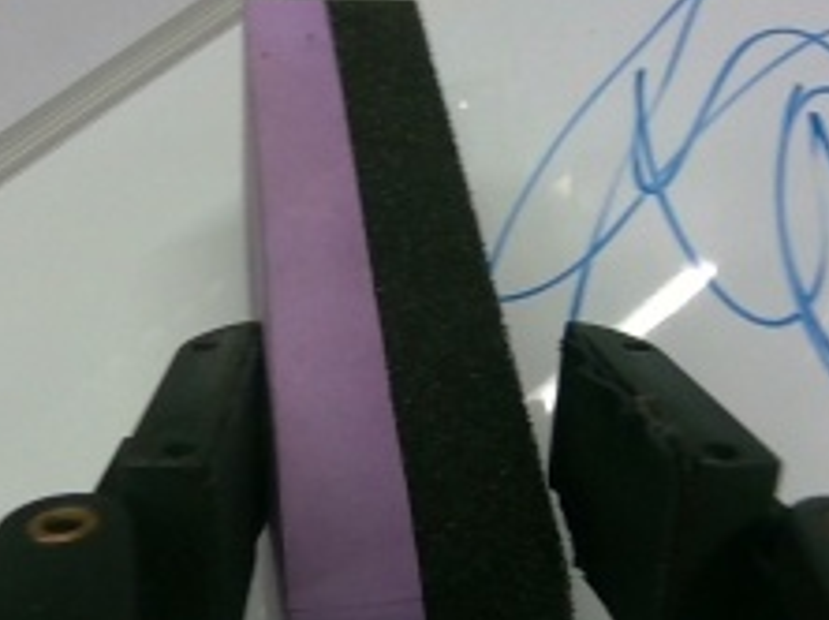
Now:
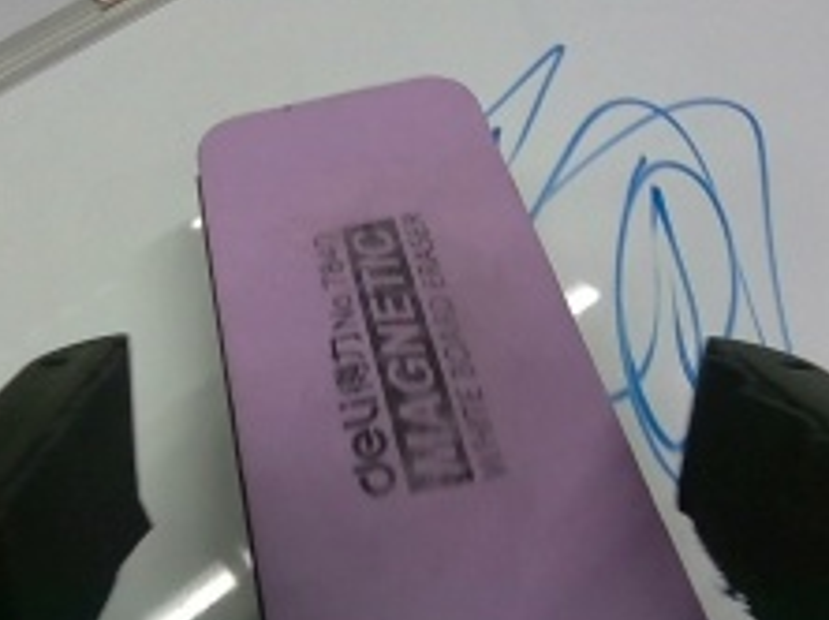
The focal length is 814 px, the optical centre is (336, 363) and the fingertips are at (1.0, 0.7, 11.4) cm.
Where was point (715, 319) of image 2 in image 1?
out of view
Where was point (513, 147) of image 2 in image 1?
[658, 88]
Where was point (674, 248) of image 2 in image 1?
out of view
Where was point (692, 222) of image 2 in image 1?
out of view
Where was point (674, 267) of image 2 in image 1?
out of view
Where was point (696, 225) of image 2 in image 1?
out of view
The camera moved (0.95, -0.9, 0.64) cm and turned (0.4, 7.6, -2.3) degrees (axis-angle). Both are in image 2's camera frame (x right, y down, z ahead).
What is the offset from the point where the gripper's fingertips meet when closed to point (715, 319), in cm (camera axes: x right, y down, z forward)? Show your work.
Same point in image 1: out of view, so can't triangulate
Depth by eye: about 14.7 cm
Right of the camera = (x - centre x) * depth / focal length = (715 - 336) * 14.7 / 814 = 6.8 cm
Down from the camera = (y - centre y) * depth / focal length = (319 - 363) * 14.7 / 814 = -0.8 cm
Offset = (right, down, depth) - fingertips = (6.8, -0.8, 14.7) - (1.0, 0.7, 11.4) = (5.8, -1.5, 3.3) cm
Between the fingers? no
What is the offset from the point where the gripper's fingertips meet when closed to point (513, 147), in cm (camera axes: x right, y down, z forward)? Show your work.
Same point in image 1: (658, 88)
Lens distortion: small
With the camera's turn undone = (658, 88) rotated by (-0.4, -7.6, 2.3) degrees = (548, 116)
Shift in x = 548 - 513 = 35 px
Pixels from centre = 548 - 336 = 212 px
Depth = (focal length * move right - pixels from centre * move ahead) / shift = (814 * 0.95 - 212 * 0.64) / 35 = (773.3 - 135.68) / 35 = 637.62 / 35 = 18.2 cm
Right of the camera = (x - centre x) * depth / focal length = (513 - 336) * 18.2 / 814 = 4.0 cm
Down from the camera = (y - centre y) * depth / focal length = (147 - 363) * 18.2 / 814 = -4.8 cm
Offset = (right, down, depth) - fingertips = (4.0, -4.8, 18.2) - (1.0, 0.7, 11.4) = (3.0, -5.5, 6.8) cm
Between the fingers? no
